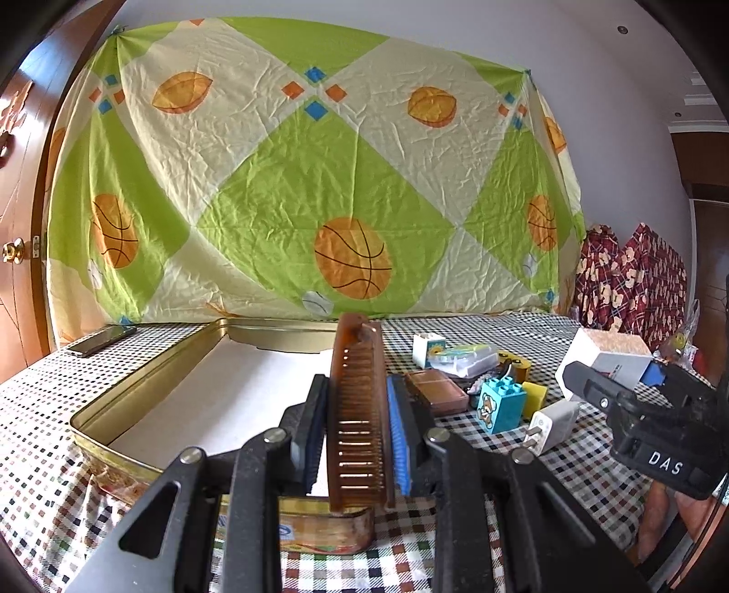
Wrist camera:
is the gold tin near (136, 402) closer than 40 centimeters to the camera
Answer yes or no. Yes
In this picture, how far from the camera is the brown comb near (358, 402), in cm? Roughly 11.1 centimeters
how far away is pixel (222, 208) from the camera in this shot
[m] Roughly 0.452 meters
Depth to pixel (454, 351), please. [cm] Roughly 31.1 centimeters
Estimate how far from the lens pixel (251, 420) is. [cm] Roughly 21.4 centimeters
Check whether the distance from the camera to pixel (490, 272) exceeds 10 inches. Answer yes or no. Yes
